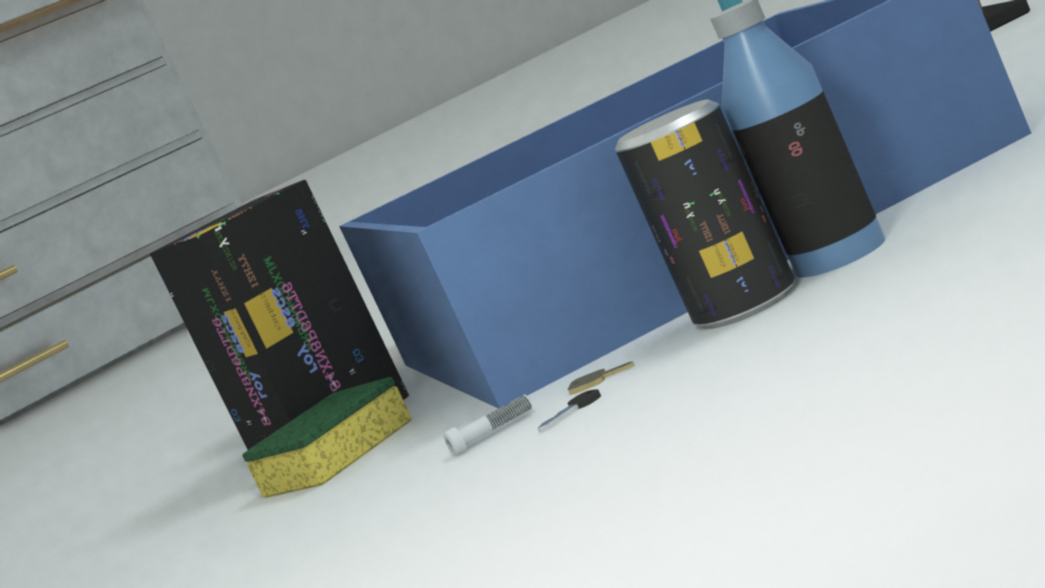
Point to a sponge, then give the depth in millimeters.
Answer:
(327,438), 1113 millimeters

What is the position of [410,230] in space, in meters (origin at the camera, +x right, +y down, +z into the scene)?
(-0.070, -0.040, 1.101)

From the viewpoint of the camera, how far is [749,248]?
40.21 inches

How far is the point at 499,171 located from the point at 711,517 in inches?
26.94

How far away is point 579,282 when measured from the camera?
109.5 centimetres

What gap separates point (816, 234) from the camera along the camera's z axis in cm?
104.5

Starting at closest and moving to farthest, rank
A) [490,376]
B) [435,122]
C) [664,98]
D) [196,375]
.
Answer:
[490,376] < [664,98] < [196,375] < [435,122]

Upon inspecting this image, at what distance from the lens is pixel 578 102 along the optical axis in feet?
10.157

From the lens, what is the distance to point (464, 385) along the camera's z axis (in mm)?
1166

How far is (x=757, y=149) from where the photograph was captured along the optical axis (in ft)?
3.425

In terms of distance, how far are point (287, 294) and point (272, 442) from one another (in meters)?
0.117

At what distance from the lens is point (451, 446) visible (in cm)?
102.5

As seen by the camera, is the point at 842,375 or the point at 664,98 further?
the point at 664,98

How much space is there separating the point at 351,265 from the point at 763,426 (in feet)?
4.756

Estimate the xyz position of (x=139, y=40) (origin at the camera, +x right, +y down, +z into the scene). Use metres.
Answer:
(-0.518, -0.343, 2.403)

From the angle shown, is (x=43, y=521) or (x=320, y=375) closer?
(x=320, y=375)

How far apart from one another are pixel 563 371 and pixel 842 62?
10.53 inches

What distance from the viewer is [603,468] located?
2.842 feet
